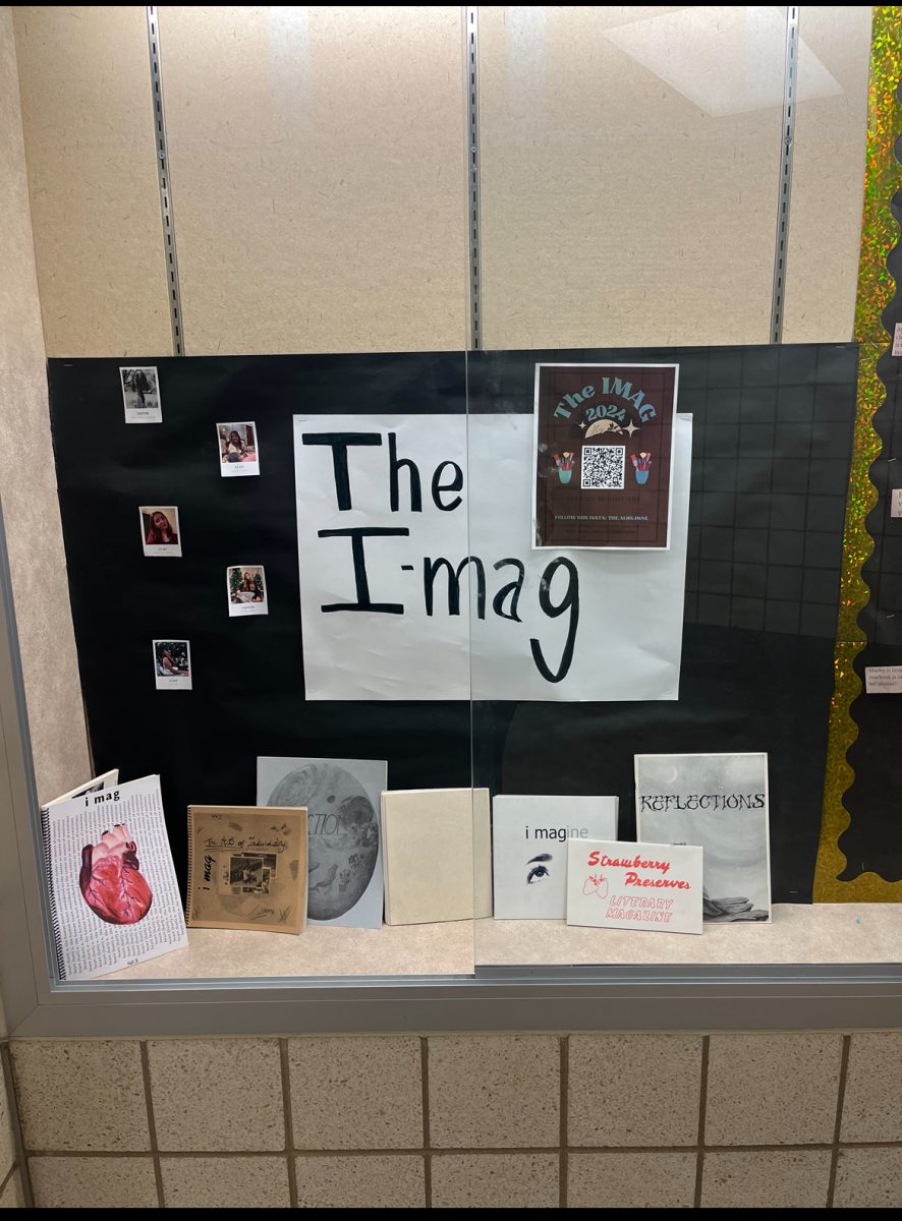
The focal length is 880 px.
- From where this photo was taken, how far away is the spiral bound notebook @ (111, 878)? Tell me briefly.
- I'd say 1.31 m.
- From where this photo was taken, how far away is pixel (283, 709)? Tell me briefly.
- I'd say 1.40 m.
- From where this photo was taken, how far away is the bulletin board @ (452, 741)? Tell me briefly.
- I'd say 1.39 m.
- From where this photo was taken, how far away is pixel (526, 315)? Tell me briefly.
- I'd say 1.17 m.
- From where this photo was taken, how far away is pixel (460, 881)? Tell me briefly.
- I'd say 1.37 m.
- From where this photo was taken, how far away is pixel (858, 102)? Tell me briefly.
- I'd say 1.14 m.
- The bulletin board @ (452, 741) to the spiral bound notebook @ (111, 878), how far? Tell me briefly.
- It's about 0.55 m.
- Could you work out the distance between pixel (858, 102) and pixel (460, 881)? Tell me briefly.
- Roughly 1.22 m in a straight line.
